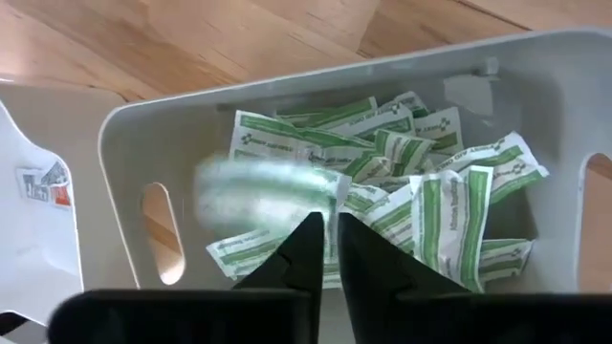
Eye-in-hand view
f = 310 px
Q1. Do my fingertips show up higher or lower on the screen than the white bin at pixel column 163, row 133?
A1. The fingertips are lower in the picture.

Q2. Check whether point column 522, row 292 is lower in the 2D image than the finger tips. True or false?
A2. True.

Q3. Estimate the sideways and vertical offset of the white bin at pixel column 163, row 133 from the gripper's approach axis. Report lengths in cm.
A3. The gripper should go 8.4 centimetres to the left and 2.2 centimetres up.

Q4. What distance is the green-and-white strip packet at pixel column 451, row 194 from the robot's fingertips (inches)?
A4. About 2.1 inches straight-line.

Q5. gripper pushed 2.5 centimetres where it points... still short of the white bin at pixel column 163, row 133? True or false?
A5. True.

